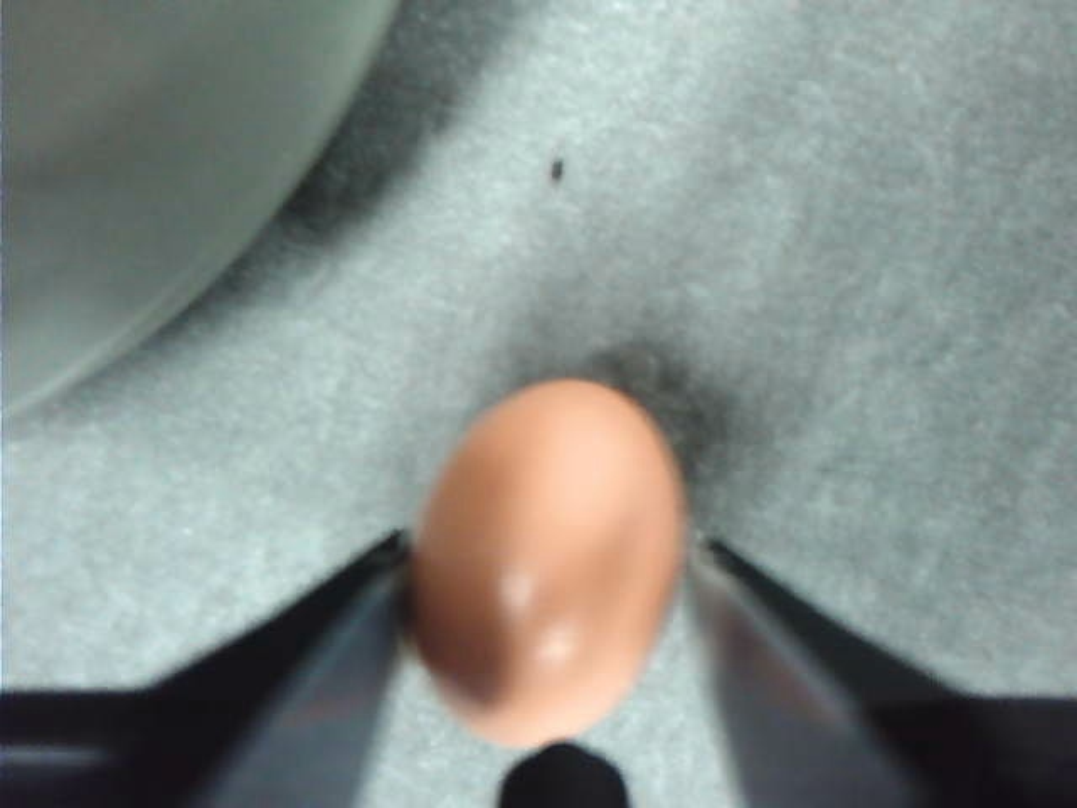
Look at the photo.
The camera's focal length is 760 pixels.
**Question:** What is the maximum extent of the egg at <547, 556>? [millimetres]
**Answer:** 56 mm.

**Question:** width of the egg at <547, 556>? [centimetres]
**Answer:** 4.0 cm.

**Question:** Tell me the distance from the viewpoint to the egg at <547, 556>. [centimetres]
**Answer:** 10.5 cm.

